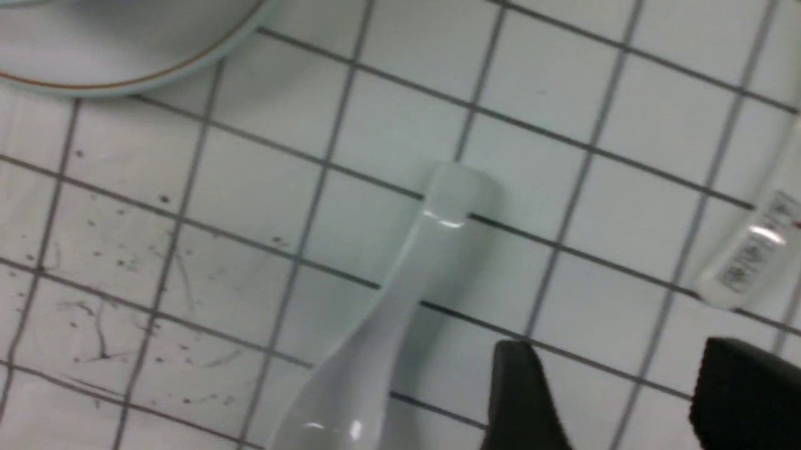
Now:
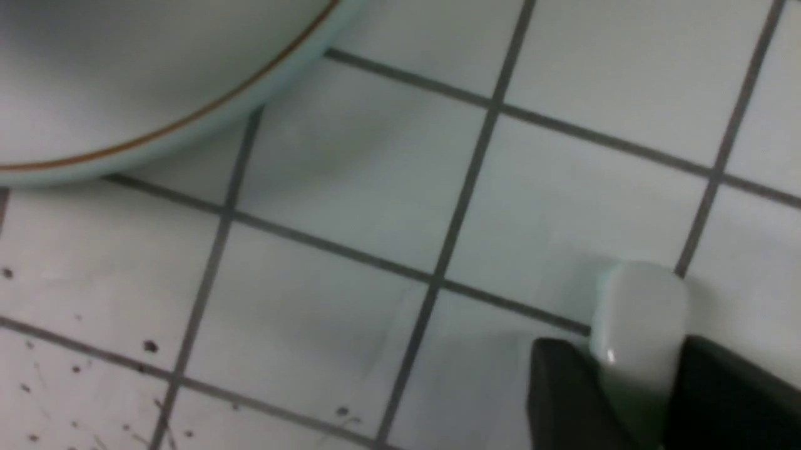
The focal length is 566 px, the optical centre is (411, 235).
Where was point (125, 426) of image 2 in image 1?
[150, 247]
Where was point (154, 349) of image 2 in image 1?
[166, 200]
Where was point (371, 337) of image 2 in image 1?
[289, 193]
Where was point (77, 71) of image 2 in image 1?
[122, 40]
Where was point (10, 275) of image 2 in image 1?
[80, 155]
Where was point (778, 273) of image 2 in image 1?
[510, 157]
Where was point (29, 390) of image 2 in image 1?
[93, 224]
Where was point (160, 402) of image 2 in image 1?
[171, 233]
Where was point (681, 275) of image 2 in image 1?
[458, 158]
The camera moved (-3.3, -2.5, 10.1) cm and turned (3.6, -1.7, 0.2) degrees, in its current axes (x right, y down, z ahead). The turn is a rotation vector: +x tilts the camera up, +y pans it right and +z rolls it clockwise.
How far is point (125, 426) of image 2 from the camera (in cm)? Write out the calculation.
Match in image 1: (150, 247)
Lens distortion: small
Corrected for the turn = (150, 247) rotated by (-3.6, 1.7, -0.2) degrees = (169, 283)
Disparity in y = 283 - 426 = -143 px
Pixels from centre = 283 - 235 = 48 px
Depth = (focal length * move down - pixels from centre * move ahead) / disparity = (566 * (-2.5) - 48 * 10.1) / (-143) = (-1415 - 484.8) / (-143) = -1899.8 / (-143) = 13.3 cm
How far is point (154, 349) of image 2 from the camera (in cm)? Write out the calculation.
Match in image 1: (166, 200)
Lens distortion: small
Corrected for the turn = (166, 200) rotated by (-3.6, 1.7, -0.2) degrees = (186, 237)
Disparity in y = 237 - 349 = -112 px
Pixels from centre = 237 - 235 = 2 px
Depth = (focal length * move down - pixels from centre * move ahead) / disparity = (566 * (-2.5) - 2 * 10.1) / (-112) = (-1415 - 20.2) / (-112) = -1435.2 / (-112) = 12.8 cm
